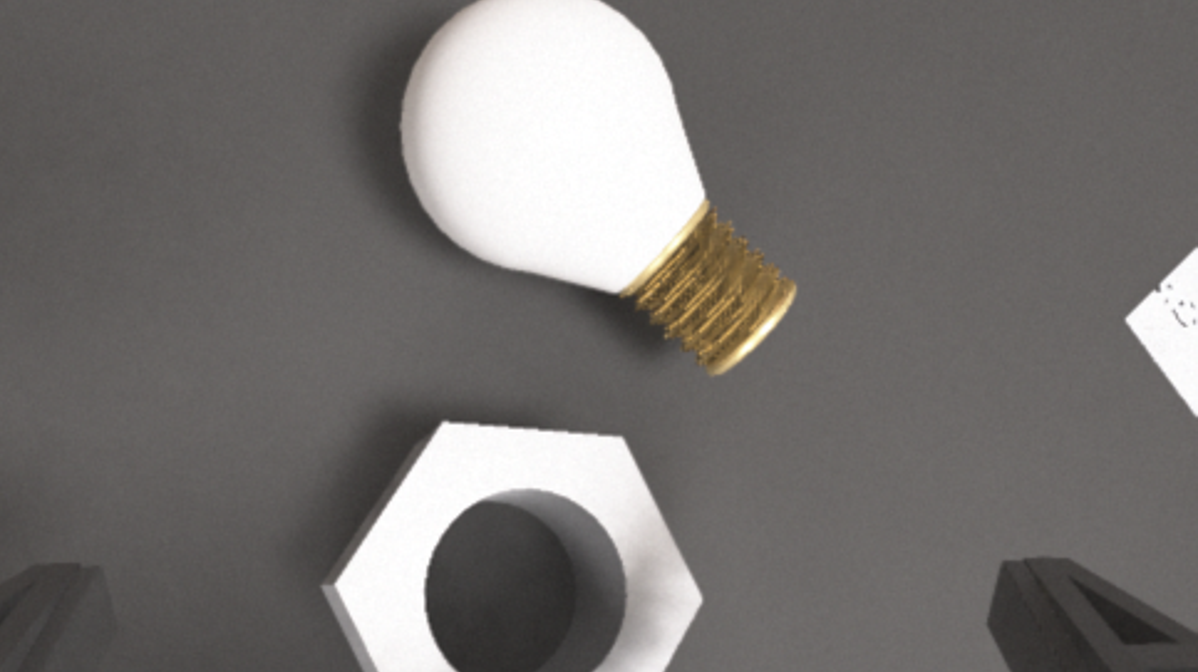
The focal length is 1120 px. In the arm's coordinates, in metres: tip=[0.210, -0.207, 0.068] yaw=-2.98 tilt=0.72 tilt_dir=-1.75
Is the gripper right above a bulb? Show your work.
Bulb: pixel (579, 167)
Where the gripper would land if lowered vertically: (436, 593)
Offset right in the image ≈ 0.010 m
Offset up in the image ≈ 0.048 m
Image right, in the arm's axes = (cos(yaw), sin(yaw)) = (cos(-2.98), sin(-2.98)) = (-0.987, -0.161)
Image up, in the arm's axes = (-sin(yaw), cos(yaw)) = (0.161, -0.987)
Move = offset right × image right + offset up × image up = 0.010 × (-0.987, -0.161) + 0.048 × (0.161, -0.987) = (-0.002, -0.049) m
Target = tip + move = (0.210, -0.207) + (-0.002, -0.049) = (0.208, -0.256) m
Length of the move = √((-0.002)² + (-0.049)²) = 0.049 m
Lined up (within 0.02 m)? 0.049 ≥ 0.02, so no
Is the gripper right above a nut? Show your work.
Nut: pixel (606, 623)
Where the gripper would land if lowered vertically: (436, 593)
Offset right in the image ≈ 0.019 m
Offset up in the image ≈ -0.004 m
Image right, in the arm's axes = (cos(yaw), sin(yaw)) = (cos(-2.98), sin(-2.98)) = (-0.987, -0.161)
Image up, in the arm's axes = (-sin(yaw), cos(yaw)) = (0.161, -0.987)
Move = offset right × image right + offset up × image up = 0.019 × (-0.987, -0.161) + (-0.004) × (0.161, -0.987) = (-0.019, 0.001) m
Target = tip + move = (0.210, -0.207) + (-0.019, 0.001) = (0.191, -0.206) m
Length of the move = √((-0.019)² + 0.001²) = 0.019 m
Lined up (within 0.02 m)? 0.019 < 0.02, so yes
